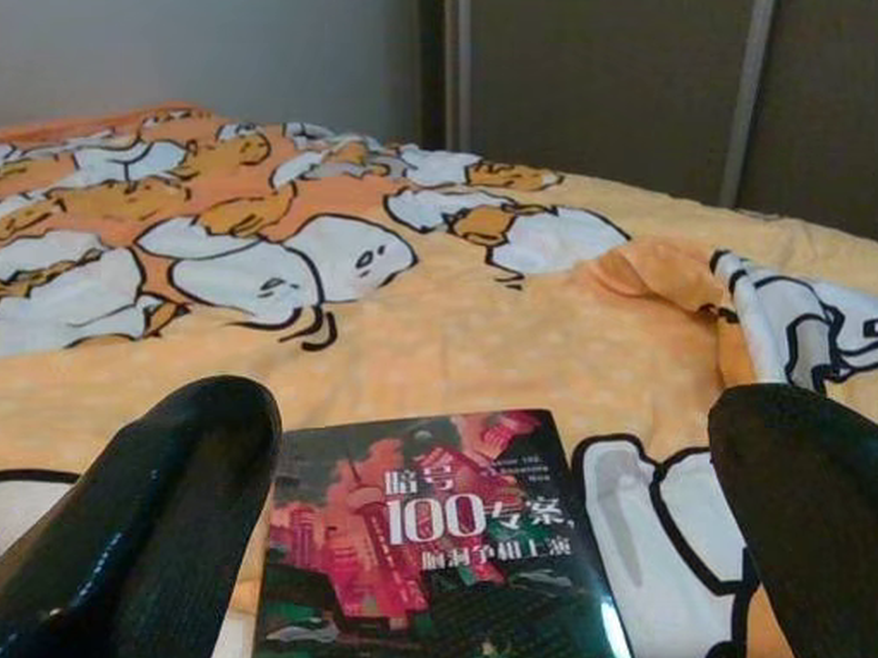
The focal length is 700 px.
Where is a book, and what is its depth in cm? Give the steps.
Pixel: (452, 605)
Edges: (263, 583), (603, 583)
Span in pixels = 603 - 263 = 340 px
True span: about 13.7 cm
Depth = focal length * true span / span in pixels = 700 * 13.7 / 340 = 28.2 cm
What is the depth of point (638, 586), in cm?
28.3
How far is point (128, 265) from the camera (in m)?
0.593
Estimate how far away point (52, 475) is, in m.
0.316
